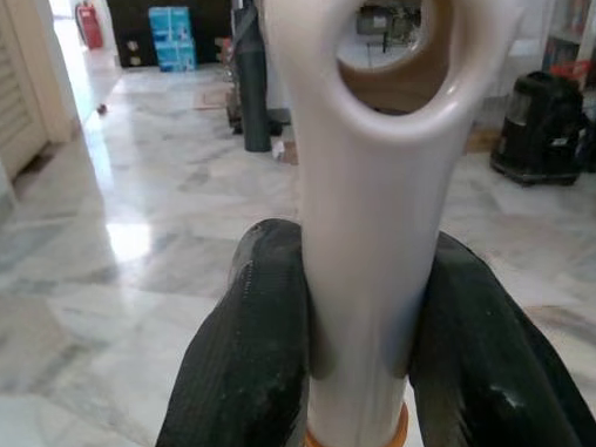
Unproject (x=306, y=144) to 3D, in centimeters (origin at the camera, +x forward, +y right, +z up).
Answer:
(6.2, 0.1, 1.0)

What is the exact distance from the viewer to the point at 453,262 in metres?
0.08

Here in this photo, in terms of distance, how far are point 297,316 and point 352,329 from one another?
1.4 cm

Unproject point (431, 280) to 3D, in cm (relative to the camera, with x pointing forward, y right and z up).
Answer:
(7.9, 2.2, -1.0)

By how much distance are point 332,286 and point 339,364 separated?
0.02m

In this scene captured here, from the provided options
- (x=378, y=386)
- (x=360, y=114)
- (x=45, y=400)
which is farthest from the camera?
(x=45, y=400)

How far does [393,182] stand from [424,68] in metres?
0.02

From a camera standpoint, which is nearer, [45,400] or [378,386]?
[378,386]

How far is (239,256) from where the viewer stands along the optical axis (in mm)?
85

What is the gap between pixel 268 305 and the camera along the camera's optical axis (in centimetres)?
6.4

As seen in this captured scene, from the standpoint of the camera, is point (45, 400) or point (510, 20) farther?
point (45, 400)

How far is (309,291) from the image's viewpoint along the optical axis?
7.6 cm

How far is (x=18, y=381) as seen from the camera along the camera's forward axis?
3.490 ft

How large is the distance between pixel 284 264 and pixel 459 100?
0.03m

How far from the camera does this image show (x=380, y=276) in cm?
6.8

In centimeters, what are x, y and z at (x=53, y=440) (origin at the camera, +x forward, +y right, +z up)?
(94.4, -46.7, -41.5)

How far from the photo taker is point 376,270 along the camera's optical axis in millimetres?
68

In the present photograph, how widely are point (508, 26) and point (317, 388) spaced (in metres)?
0.07

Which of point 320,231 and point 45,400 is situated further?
point 45,400

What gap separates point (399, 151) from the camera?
0.06 metres

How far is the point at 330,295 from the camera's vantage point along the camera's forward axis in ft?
0.24

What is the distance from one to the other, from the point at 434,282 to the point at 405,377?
0.02 metres

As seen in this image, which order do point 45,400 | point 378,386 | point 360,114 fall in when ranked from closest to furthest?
1. point 360,114
2. point 378,386
3. point 45,400
